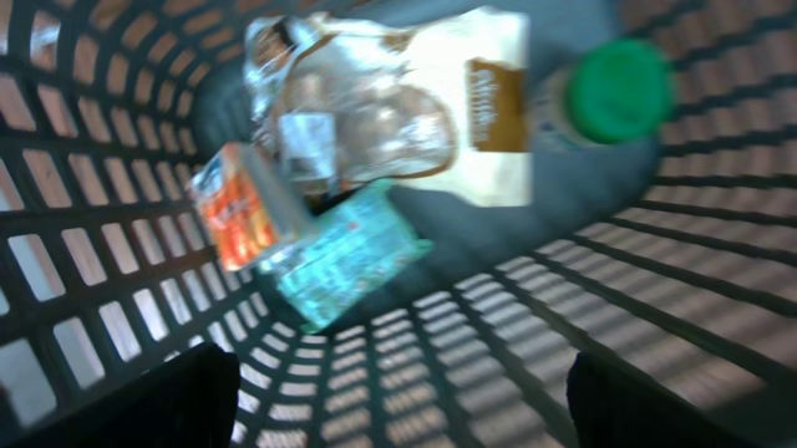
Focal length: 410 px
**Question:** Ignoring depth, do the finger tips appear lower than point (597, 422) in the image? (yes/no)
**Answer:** No.

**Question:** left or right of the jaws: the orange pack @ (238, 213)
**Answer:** Left.

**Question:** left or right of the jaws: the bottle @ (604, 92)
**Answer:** Right.

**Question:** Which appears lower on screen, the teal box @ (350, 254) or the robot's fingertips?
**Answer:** The robot's fingertips.

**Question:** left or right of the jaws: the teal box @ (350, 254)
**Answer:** Left.

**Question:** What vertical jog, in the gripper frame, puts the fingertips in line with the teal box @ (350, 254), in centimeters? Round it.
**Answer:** 9 cm down.

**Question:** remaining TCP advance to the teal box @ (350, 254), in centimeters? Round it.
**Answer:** 20 cm.

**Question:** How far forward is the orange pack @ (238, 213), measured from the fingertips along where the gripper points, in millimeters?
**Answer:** 167 mm.

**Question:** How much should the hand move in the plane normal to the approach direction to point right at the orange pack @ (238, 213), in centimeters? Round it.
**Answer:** 10 cm left, 4 cm down.

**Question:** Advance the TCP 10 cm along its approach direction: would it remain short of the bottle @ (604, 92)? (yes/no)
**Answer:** Yes.

